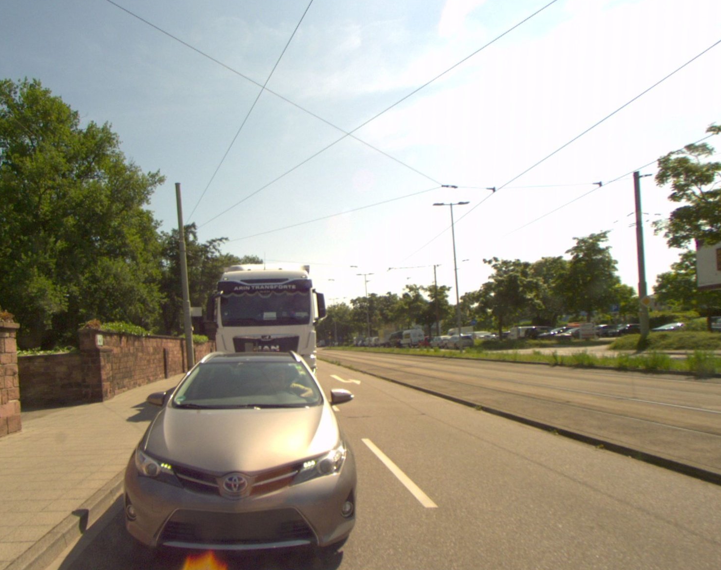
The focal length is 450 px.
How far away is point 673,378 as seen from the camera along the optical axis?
14.1m

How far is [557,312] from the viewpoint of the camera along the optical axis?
8260cm

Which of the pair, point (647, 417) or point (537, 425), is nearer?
point (537, 425)

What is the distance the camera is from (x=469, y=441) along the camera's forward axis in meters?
7.51

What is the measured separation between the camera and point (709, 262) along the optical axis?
34.6 metres

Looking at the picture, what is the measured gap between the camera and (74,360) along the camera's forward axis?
1131cm

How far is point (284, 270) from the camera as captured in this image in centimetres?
1168

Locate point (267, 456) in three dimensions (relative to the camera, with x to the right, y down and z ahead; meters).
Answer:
(-0.68, 1.24, 3.03)

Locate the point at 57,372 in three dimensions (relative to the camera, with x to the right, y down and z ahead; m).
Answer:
(-8.68, 2.39, 11.15)

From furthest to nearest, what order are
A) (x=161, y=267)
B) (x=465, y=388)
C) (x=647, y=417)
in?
(x=161, y=267) > (x=465, y=388) > (x=647, y=417)

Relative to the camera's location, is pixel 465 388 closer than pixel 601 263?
Yes

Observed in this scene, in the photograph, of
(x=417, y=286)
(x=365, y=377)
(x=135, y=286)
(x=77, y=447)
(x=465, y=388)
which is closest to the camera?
(x=77, y=447)

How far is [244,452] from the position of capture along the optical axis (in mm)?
2912

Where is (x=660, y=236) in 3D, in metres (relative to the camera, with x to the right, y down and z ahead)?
(13.86, -2.02, 25.26)

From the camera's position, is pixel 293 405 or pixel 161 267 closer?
pixel 293 405

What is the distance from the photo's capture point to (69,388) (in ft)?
36.4

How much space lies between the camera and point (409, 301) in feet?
229

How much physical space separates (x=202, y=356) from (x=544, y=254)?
70829mm

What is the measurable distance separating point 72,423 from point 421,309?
6053 centimetres

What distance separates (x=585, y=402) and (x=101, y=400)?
11994 millimetres

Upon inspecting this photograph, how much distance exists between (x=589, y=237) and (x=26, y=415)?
46806 millimetres

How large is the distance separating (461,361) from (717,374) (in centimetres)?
1387

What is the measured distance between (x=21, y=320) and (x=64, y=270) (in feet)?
56.0
